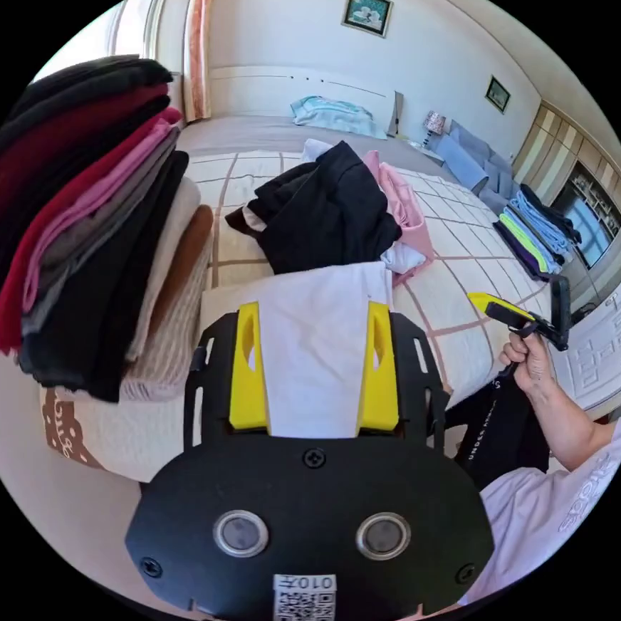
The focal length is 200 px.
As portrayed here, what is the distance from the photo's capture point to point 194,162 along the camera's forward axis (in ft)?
1.771

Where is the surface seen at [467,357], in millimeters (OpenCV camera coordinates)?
(290, 87, 297)

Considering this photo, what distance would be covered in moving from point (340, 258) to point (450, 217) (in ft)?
1.917

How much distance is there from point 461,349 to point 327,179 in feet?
1.282

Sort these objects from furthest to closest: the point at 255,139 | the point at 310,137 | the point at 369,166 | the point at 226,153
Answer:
the point at 310,137 → the point at 255,139 → the point at 226,153 → the point at 369,166

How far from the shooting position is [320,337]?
241mm

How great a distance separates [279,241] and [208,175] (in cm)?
43.2

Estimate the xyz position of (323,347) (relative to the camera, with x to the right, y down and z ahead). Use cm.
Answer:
(1.6, 4.4, 23.7)

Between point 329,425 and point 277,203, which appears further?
point 277,203

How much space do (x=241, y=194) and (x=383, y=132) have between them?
1.522 meters

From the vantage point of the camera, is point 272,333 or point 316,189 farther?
point 316,189

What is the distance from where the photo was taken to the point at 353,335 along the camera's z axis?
0.800 feet

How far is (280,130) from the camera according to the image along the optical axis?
2.879 feet

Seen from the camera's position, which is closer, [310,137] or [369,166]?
[369,166]

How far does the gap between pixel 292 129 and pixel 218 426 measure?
144.7cm

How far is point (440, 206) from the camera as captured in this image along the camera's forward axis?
61.0 cm

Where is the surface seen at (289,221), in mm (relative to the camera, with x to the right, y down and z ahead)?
(-34, -146, 307)

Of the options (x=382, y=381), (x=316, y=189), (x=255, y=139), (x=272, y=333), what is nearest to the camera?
(x=382, y=381)

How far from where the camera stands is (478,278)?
1.368 feet

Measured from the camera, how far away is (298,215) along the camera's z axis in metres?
0.305

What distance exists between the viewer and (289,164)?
566mm

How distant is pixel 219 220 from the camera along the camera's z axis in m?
0.375
